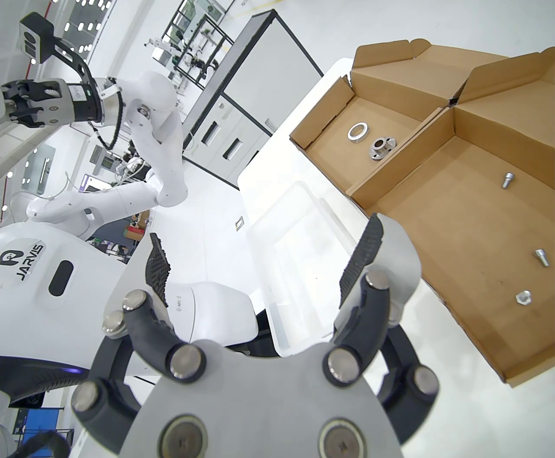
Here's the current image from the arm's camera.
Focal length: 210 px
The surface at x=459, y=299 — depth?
264 millimetres

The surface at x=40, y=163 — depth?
4708 millimetres

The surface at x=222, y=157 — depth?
1155 millimetres

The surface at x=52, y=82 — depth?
265 millimetres

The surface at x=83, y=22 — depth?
4071 millimetres

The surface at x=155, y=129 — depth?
397 millimetres

